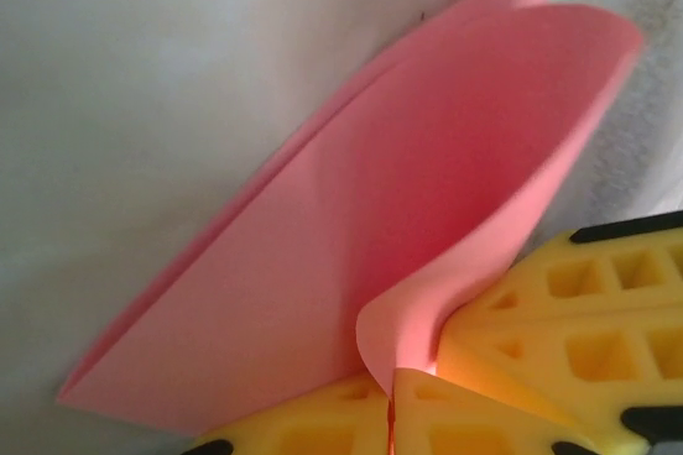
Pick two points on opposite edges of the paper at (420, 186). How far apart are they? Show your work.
Physical size: about 7.6 cm
Edges: (186, 432), (592, 8)
Apparent size = sqrt((592 - 186)^2 + (432 - 8)^2) = 587 px
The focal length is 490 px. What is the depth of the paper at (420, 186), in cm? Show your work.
Distance from the camera = focal length * physical size / apparent size = 490 * 7.6 / 587 = 6.3 cm
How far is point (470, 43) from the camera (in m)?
0.063
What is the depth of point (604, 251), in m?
0.084
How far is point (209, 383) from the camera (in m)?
0.061
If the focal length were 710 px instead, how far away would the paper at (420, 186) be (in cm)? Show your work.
Distance from the camera = focal length * physical size / apparent size = 710 * 7.6 / 587 = 9.2 cm
